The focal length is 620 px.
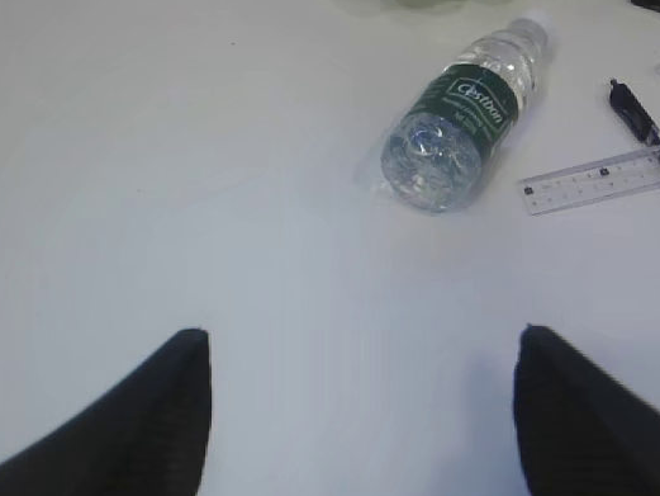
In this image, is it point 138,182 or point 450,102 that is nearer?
point 450,102

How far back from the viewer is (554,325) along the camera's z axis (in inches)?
14.01

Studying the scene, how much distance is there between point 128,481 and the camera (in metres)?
0.08

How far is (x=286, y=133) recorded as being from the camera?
459mm

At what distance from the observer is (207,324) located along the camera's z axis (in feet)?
1.25

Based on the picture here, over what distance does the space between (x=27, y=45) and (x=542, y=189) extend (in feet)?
1.48

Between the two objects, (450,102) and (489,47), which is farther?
(489,47)

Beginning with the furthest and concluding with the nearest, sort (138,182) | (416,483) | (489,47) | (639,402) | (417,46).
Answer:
1. (417,46)
2. (138,182)
3. (489,47)
4. (416,483)
5. (639,402)

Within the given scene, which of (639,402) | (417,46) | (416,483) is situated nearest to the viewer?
(639,402)

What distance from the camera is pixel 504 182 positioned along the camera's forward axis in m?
0.41

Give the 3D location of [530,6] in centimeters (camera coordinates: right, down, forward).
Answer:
(16.9, -20.3, 51.2)

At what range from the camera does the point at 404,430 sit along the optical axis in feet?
1.10

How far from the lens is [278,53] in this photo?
1.674ft

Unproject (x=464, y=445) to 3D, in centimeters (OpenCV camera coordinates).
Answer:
(6.9, 10.1, 32.7)

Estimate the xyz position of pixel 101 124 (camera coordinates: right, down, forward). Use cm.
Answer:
(-17.5, -9.5, 48.3)

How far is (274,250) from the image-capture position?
0.40 meters

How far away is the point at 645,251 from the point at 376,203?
0.17 metres

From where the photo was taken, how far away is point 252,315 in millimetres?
380

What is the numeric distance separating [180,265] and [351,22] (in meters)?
0.26

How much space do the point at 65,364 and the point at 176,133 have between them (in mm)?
184

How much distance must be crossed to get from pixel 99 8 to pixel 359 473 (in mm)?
470

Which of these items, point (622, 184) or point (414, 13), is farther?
point (414, 13)

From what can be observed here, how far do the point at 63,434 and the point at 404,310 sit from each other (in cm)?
29.8
